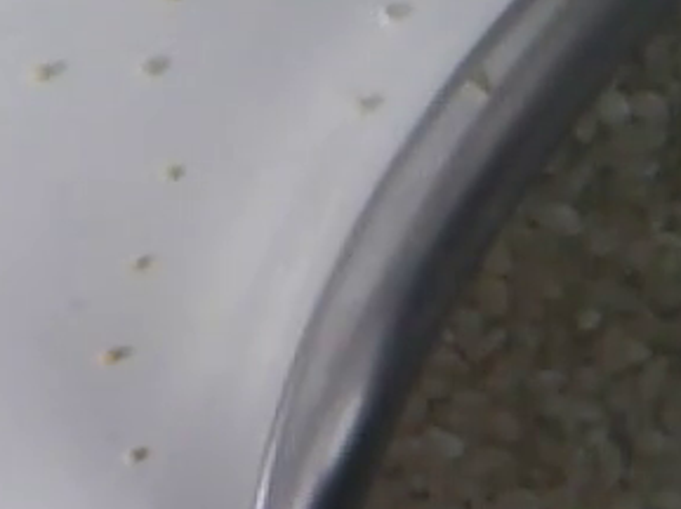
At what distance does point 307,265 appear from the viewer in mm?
126

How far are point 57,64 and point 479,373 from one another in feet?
0.176

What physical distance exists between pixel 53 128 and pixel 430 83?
1.57 inches

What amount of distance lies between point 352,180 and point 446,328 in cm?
2.0

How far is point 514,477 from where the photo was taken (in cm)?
12.2

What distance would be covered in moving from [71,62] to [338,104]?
0.028 metres

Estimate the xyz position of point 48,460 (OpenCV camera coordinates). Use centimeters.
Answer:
(-3.2, 2.3, 12.6)

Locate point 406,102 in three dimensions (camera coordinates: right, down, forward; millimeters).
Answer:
(7, -16, 125)

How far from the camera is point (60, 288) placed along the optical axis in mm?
123

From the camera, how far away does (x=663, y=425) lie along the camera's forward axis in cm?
12.4

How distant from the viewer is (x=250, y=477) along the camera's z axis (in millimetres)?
129

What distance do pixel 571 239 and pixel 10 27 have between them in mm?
61

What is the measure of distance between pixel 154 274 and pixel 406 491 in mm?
35

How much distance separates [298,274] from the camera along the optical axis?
0.126 metres

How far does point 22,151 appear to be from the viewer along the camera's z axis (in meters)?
0.120

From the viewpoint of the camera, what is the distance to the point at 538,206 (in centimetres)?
11.7

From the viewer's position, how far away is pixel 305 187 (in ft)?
0.409

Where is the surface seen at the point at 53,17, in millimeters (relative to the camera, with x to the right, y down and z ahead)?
(-29, -24, 118)
